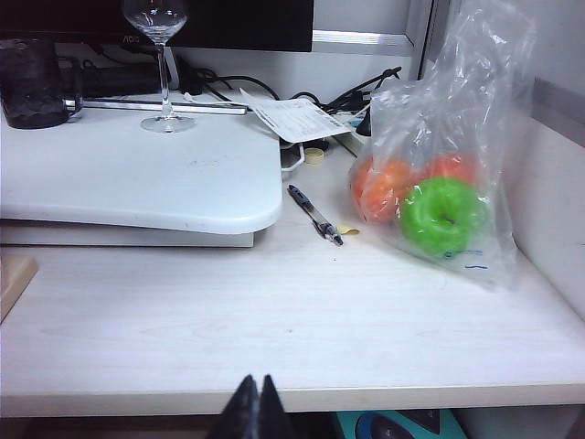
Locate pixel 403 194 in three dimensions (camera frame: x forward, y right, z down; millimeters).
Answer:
(427, 109, -25)

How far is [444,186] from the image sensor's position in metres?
0.406

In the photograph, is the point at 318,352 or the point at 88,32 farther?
the point at 88,32

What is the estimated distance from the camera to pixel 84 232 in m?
0.399

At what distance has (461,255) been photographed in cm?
39.6

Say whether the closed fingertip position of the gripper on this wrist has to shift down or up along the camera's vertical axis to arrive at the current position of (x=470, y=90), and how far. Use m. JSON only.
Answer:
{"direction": "up", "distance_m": 0.153}

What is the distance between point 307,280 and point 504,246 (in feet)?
0.598

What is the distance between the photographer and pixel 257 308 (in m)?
0.350

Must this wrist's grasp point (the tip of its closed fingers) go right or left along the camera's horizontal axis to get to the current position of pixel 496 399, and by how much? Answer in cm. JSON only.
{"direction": "right", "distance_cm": 15.2}

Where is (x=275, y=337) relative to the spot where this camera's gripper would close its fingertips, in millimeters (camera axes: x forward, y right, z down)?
(227, -8, 56)

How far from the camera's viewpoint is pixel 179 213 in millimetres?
377

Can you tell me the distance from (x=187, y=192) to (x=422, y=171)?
0.237 m

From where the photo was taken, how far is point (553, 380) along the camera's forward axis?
0.301 metres

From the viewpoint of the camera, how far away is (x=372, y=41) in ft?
2.489

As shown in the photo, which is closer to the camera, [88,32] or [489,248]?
[489,248]

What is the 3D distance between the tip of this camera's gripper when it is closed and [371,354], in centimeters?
23.6

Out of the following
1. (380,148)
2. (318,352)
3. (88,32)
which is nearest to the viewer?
(318,352)

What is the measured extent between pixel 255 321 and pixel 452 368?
0.154 metres

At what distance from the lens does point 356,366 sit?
30.3 centimetres

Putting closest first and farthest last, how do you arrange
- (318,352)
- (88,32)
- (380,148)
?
(318,352)
(380,148)
(88,32)

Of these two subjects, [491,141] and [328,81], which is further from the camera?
[328,81]

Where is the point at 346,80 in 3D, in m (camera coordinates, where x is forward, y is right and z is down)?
(0.777, 0.092, -0.256)

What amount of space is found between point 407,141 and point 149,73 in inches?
18.40

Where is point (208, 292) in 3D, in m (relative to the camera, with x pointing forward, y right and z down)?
(0.365, -0.078, 0.065)

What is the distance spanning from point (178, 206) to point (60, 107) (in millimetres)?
289

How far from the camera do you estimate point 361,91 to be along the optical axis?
2.539 feet

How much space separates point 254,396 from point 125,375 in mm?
237
